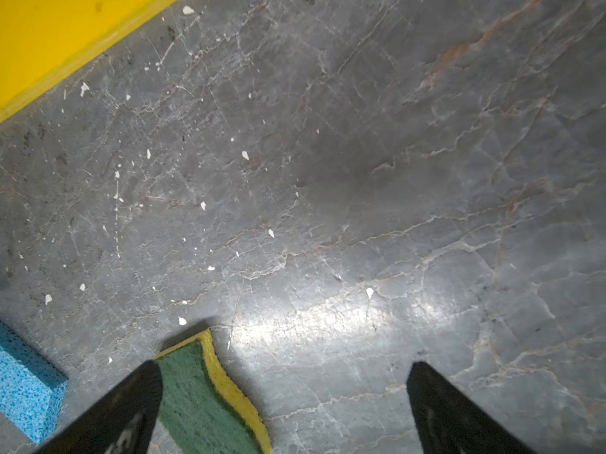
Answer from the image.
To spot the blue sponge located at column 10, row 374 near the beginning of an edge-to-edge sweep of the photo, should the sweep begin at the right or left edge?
Left
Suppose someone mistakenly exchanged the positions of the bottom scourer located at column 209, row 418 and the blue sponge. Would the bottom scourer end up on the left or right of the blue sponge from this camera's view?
Left
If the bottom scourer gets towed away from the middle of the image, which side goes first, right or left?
Left
